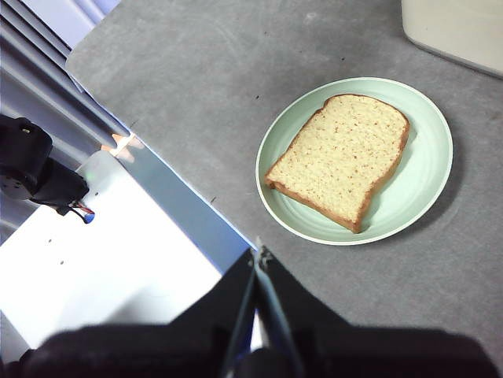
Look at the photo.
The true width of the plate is 19.7cm.
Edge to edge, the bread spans 11.0cm.
